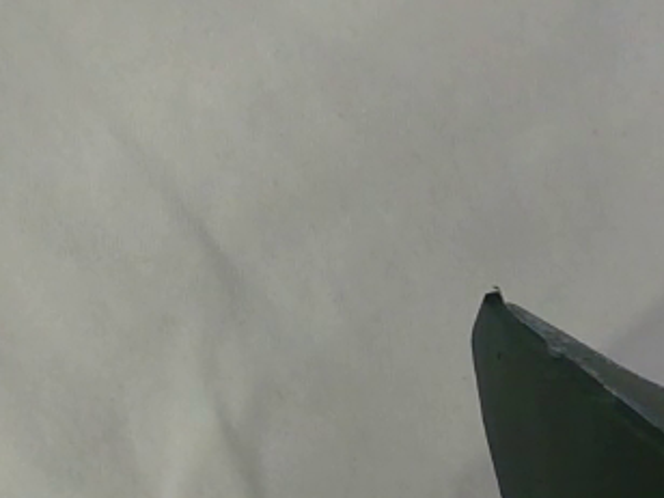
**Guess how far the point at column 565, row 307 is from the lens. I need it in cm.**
26.4 cm.

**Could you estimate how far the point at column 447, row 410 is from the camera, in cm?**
25.7 cm.

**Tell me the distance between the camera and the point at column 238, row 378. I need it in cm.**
25.1 cm.

